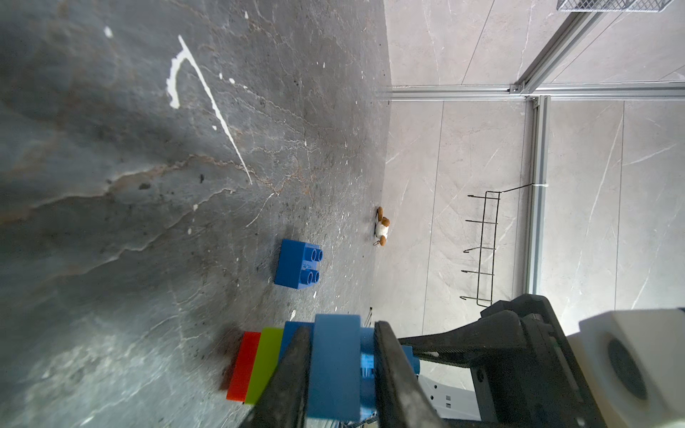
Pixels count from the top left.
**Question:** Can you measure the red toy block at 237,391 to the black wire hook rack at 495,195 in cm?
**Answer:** 84.7

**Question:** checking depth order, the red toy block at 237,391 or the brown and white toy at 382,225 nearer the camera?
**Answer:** red toy block

